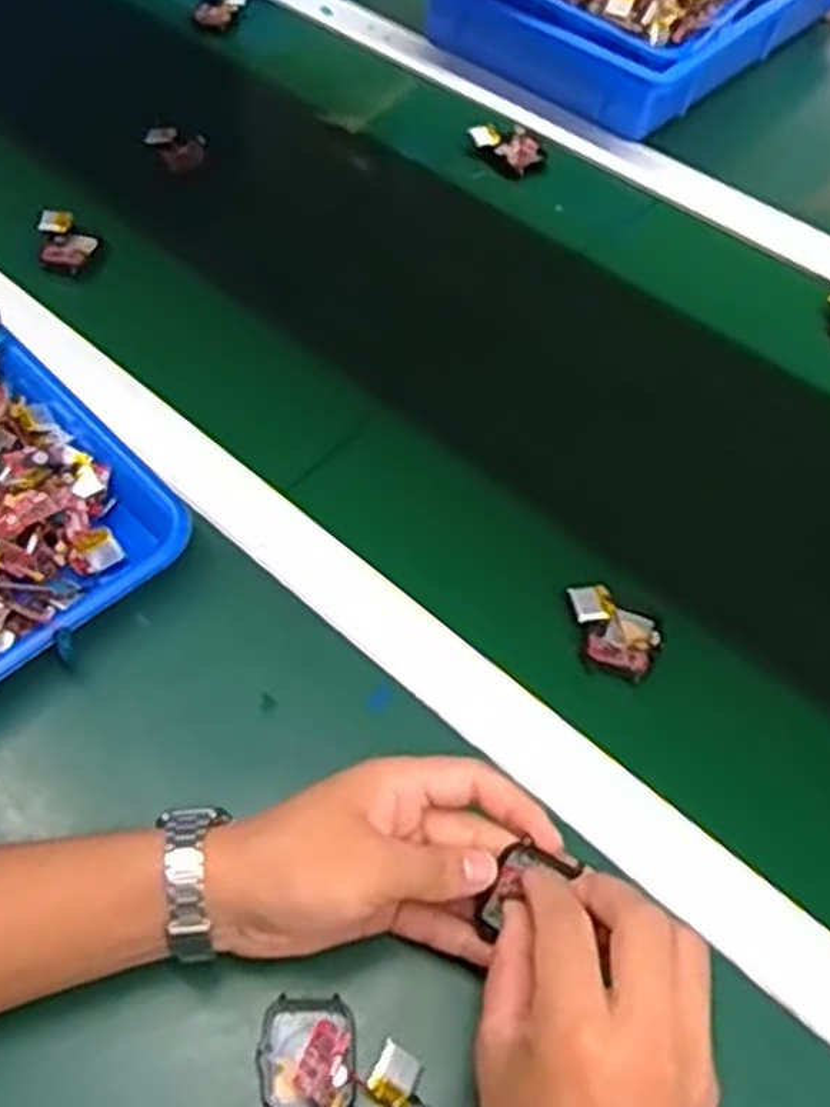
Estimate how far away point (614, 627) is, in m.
0.539
